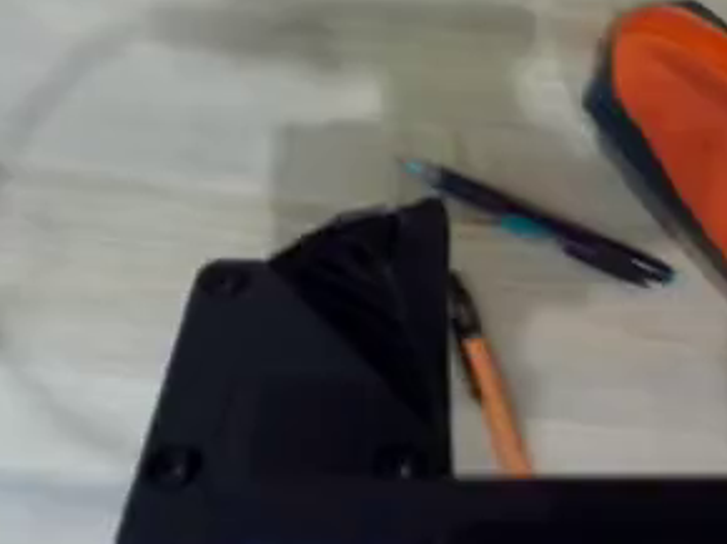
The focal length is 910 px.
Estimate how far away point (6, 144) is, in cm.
40.7
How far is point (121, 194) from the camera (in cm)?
41.5
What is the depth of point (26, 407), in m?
0.41
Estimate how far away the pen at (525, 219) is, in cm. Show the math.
Actual size: about 13.9 cm
Edges: (407, 169), (667, 281)
Size in pixels = sqrt((667 - 407)^2 + (281 - 169)^2) = 283 px
Depth = focal length * actual size / size in pixels = 910 * 13.9 / 283 = 44.7 cm
